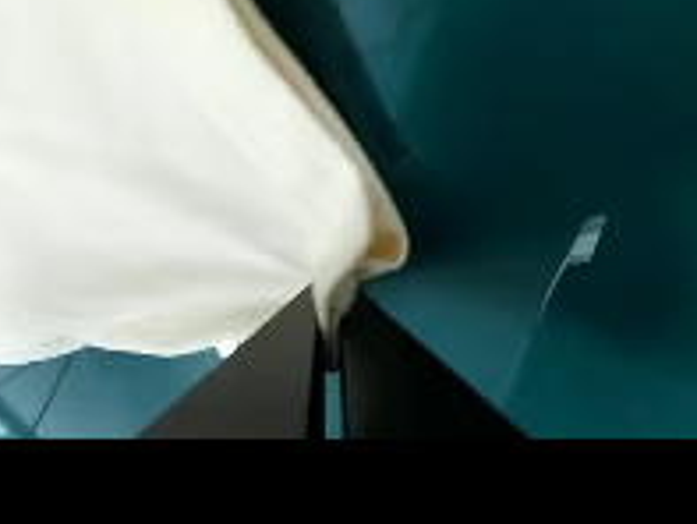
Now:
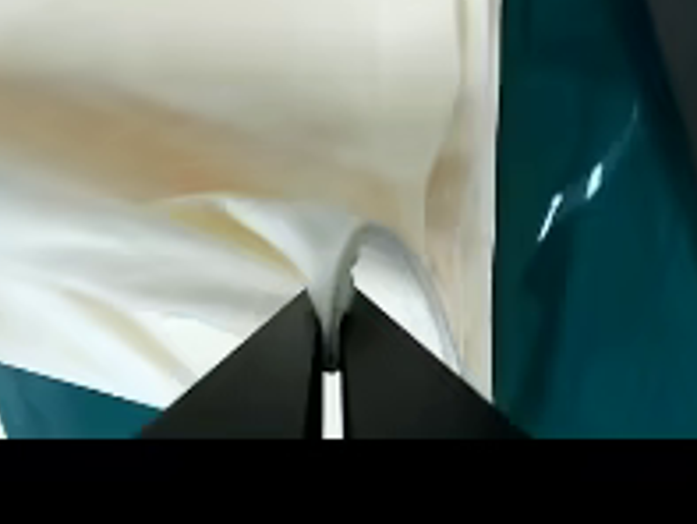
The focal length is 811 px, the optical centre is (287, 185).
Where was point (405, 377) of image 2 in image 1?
on the gripper
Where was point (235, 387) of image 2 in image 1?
on the gripper
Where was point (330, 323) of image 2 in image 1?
on the gripper
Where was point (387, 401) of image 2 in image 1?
on the gripper
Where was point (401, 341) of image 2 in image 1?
on the gripper
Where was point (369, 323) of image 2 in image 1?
on the gripper
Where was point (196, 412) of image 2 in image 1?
on the gripper
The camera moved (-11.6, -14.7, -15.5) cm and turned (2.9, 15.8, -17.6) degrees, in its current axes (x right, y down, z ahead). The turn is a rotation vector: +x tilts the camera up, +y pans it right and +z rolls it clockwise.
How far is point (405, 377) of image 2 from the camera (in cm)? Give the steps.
Same point in image 1: it moves with the camera, so can't triangulate
Depth by eye ≈ 12.2 cm
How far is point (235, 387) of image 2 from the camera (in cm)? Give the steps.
Same point in image 1: it moves with the camera, so can't triangulate
Depth by eye ≈ 11.7 cm
